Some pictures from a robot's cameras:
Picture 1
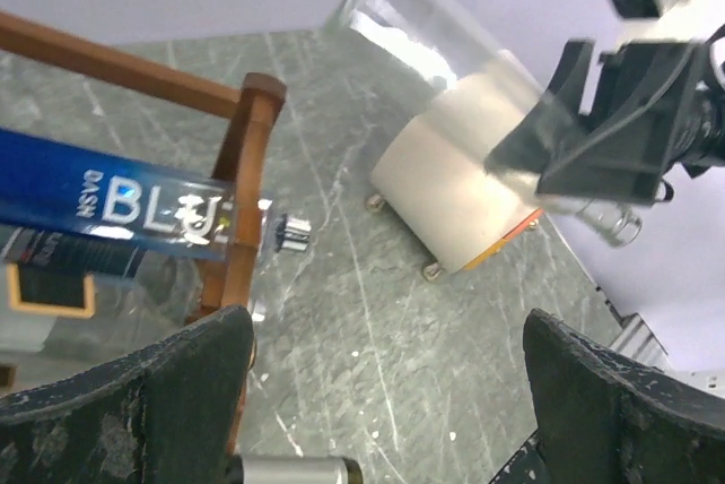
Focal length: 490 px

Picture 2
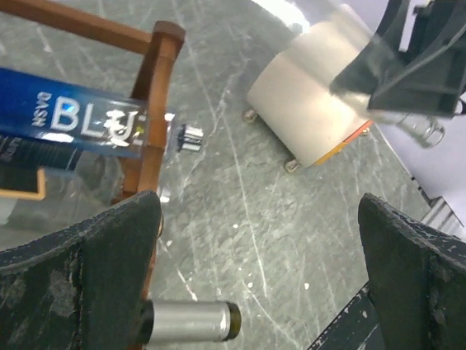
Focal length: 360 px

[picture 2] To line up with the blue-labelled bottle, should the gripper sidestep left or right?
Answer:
Left
